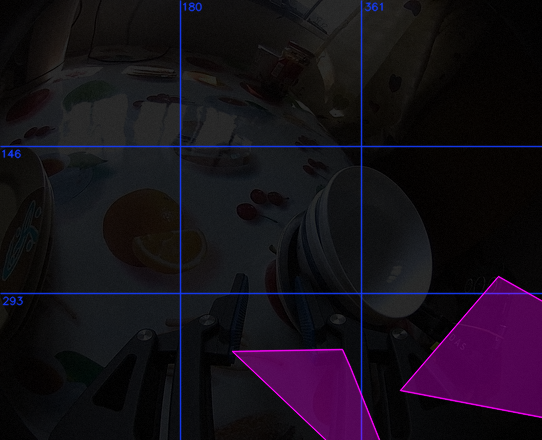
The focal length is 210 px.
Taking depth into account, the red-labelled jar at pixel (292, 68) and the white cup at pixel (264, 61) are 9 cm apart.
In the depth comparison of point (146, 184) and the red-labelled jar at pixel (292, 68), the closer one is point (146, 184).
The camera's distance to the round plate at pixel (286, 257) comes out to 13 cm.
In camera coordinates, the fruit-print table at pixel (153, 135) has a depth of 17 cm.
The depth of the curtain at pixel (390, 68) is 43 cm.
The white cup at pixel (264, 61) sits 37 cm from the camera.
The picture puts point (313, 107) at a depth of 55 cm.
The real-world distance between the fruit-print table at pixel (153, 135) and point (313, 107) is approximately 52 cm.
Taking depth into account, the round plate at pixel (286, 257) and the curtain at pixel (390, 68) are 71 cm apart.
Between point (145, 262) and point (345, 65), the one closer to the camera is point (145, 262).
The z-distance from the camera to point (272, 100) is 37 cm.
